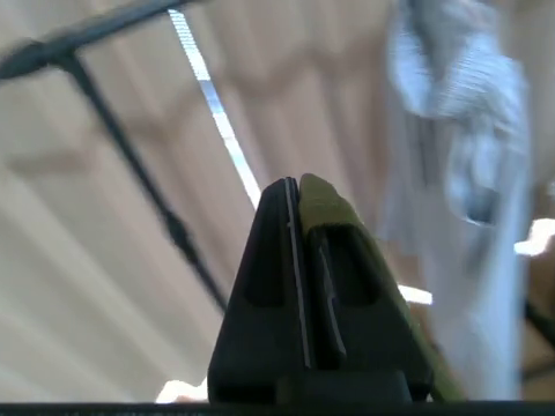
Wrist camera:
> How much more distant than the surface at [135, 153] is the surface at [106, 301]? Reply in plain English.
Roughly 441 mm farther from the camera.
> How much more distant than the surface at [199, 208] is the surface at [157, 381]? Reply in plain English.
Roughly 294 mm farther from the camera.
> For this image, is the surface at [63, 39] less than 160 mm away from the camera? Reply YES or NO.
NO
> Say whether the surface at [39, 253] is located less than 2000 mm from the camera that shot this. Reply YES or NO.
YES
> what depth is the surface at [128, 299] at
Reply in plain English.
Somewhere near 947 mm.
